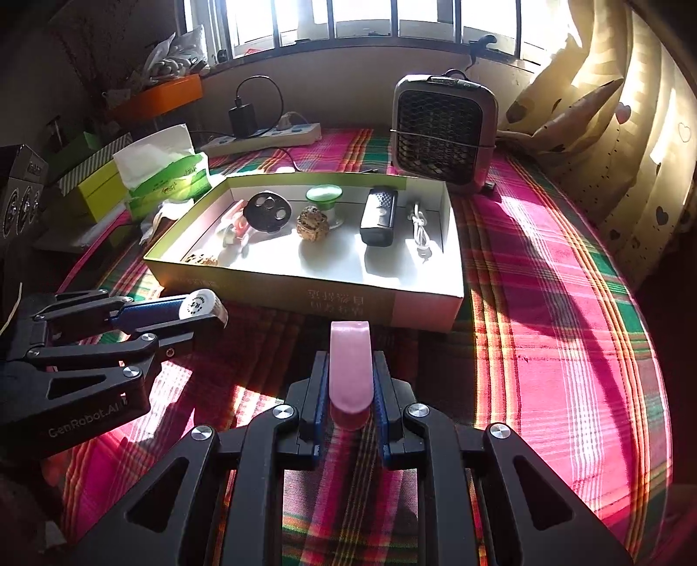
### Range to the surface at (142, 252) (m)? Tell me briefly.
The camera is 0.253 m from the surface at (142, 252).

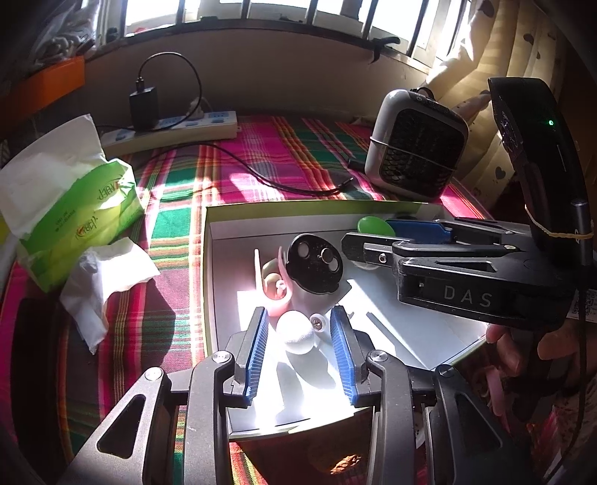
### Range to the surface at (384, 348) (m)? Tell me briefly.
The camera is 0.143 m from the surface at (384, 348).

